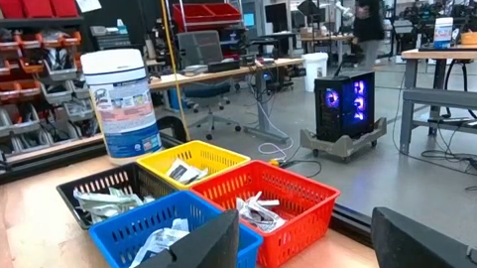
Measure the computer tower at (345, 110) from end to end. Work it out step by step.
Real span ~ 50.7 cm
Edges: (344, 74), (346, 134)
Apparent span = sqrt((346 - 344)**2 + (134 - 74)**2) = 60 px
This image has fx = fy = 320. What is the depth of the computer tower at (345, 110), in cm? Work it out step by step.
Distance from the camera = focal length * real span / apparent span = 320 * 50.7 / 60 = 270.4 cm
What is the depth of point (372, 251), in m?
0.341
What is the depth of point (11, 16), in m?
1.936
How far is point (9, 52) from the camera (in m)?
1.993
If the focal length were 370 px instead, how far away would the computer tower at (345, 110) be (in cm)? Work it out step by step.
Distance from the camera = focal length * real span / apparent span = 370 * 50.7 / 60 = 312.6 cm
